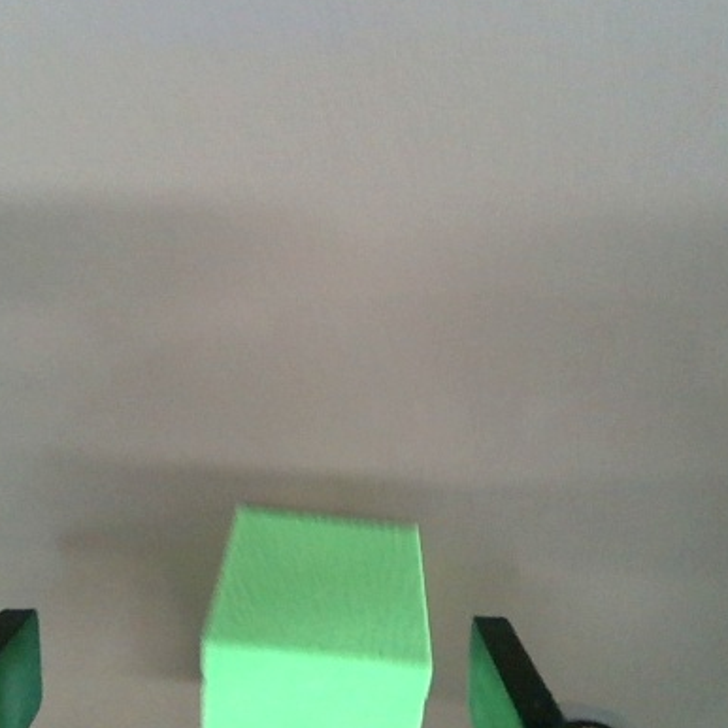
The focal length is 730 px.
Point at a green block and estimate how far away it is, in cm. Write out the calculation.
Position in the image: (315, 659)
Edges: (202, 647), (430, 673)
Apparent size = sqrt((430 - 202)^2 + (673 - 647)^2) = 229 px
Actual size ≈ 4.9 cm
Distance from the camera = focal length * actual size / apparent size = 730 * 4.9 / 229 = 15.6 cm
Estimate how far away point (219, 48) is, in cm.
16.0
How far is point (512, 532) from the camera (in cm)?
19.6
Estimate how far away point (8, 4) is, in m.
0.160
